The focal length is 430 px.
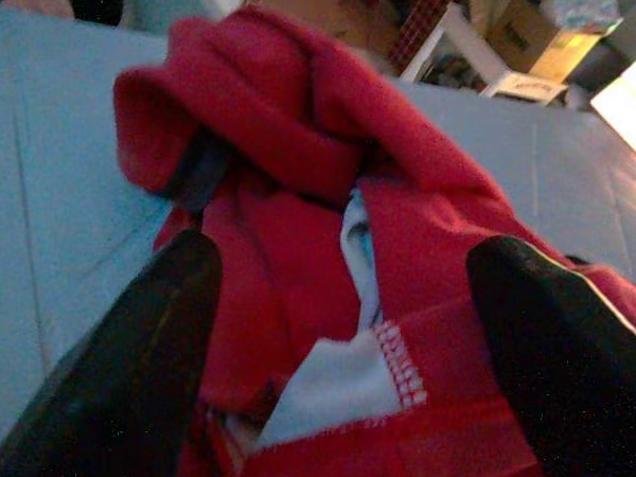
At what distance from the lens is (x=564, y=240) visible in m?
0.34

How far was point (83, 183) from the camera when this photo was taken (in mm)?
176

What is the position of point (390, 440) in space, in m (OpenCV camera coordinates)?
(0.014, 0.040, 0.086)

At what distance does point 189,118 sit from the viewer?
0.512 ft

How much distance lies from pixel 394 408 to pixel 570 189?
0.40m

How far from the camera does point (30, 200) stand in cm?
16.3

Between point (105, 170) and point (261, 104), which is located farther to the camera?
point (105, 170)

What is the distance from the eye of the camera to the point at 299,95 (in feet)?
0.49

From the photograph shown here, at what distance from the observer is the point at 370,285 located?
12.6 centimetres

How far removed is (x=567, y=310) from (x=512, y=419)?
0.101 ft

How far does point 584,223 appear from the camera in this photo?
1.236 ft

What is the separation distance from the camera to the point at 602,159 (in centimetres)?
49.8

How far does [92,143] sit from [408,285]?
154mm

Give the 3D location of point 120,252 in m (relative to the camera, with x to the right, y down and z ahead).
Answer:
(-0.077, 0.005, 0.166)

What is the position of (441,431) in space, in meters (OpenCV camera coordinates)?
(0.024, 0.038, 0.085)

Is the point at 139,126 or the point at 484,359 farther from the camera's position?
the point at 139,126

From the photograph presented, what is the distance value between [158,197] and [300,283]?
0.278ft

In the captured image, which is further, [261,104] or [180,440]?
[261,104]

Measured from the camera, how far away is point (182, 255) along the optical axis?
83 millimetres

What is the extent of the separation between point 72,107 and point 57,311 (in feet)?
0.33

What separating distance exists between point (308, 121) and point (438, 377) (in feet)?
0.32

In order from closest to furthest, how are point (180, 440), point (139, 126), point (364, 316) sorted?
point (180, 440) < point (364, 316) < point (139, 126)

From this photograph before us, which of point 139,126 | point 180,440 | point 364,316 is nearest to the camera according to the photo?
point 180,440
